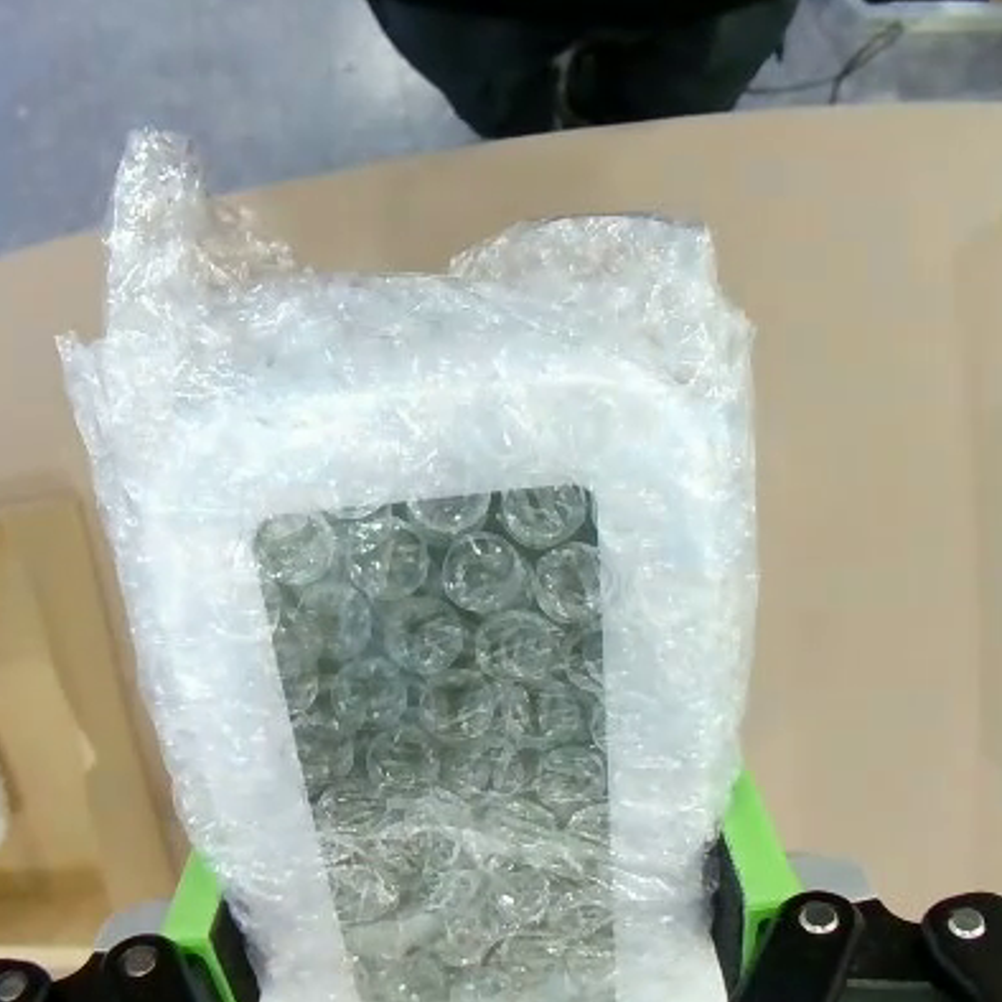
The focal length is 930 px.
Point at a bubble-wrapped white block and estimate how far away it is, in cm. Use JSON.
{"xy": [339, 461], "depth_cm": 10.2}
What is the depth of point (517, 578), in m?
0.108
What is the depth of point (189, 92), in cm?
126.6
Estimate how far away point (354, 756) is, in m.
0.116
